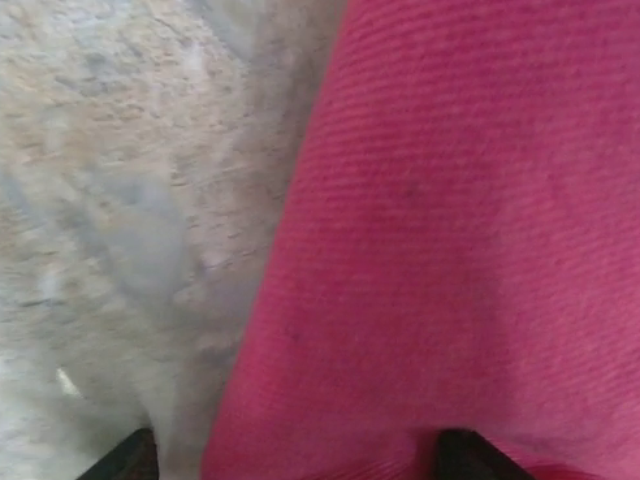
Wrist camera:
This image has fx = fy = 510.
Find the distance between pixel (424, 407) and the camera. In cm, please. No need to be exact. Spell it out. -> nine centimetres
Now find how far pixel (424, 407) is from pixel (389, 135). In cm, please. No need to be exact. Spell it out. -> five centimetres
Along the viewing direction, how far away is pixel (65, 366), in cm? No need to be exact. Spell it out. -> eight centimetres
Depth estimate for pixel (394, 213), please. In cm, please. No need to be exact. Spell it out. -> seven centimetres
